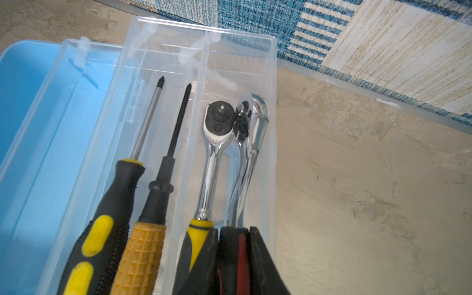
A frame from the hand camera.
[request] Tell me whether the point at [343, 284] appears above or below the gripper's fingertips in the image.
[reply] Below.
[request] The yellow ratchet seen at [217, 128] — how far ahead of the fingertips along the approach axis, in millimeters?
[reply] 56
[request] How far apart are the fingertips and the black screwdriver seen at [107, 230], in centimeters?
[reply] 7.1
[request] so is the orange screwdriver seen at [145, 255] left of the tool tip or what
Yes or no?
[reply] Yes.
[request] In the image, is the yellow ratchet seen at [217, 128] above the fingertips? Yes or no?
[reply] Yes.
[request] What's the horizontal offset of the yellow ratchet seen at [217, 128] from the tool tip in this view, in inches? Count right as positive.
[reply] -0.4
